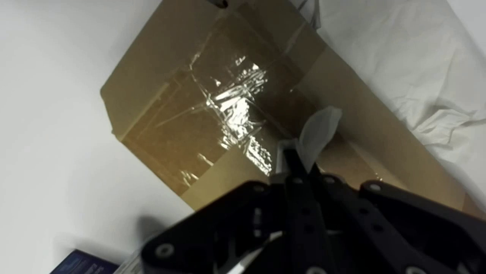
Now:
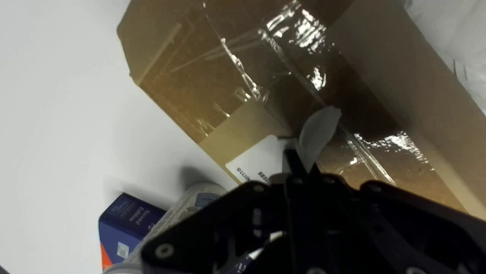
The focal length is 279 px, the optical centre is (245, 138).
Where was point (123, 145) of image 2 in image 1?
[78, 196]
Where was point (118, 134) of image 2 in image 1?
[73, 186]
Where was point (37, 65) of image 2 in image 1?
out of view
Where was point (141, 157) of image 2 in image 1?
[96, 208]
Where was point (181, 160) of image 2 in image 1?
[138, 209]
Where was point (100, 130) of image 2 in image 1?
[53, 182]
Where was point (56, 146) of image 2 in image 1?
[3, 202]
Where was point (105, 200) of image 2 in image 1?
[54, 258]
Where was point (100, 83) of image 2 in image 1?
[56, 135]
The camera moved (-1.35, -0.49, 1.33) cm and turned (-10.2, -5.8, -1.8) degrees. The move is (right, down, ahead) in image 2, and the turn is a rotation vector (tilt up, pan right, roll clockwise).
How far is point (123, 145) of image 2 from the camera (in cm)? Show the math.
Match in image 1: (78, 196)
Lens distortion: small
Corrected for the turn = (78, 196) rotated by (10.2, 5.8, 1.8) degrees = (116, 139)
Parallax in x = 116 - 123 = -7 px, too small to triangulate
Depth ~ 28.3 cm
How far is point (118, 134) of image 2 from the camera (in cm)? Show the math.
Match in image 1: (73, 186)
Lens distortion: small
Corrected for the turn = (73, 186) rotated by (10.2, 5.8, 1.8) degrees = (111, 130)
Parallax in x = 111 - 118 = -7 px, too small to triangulate
Depth ~ 27.8 cm
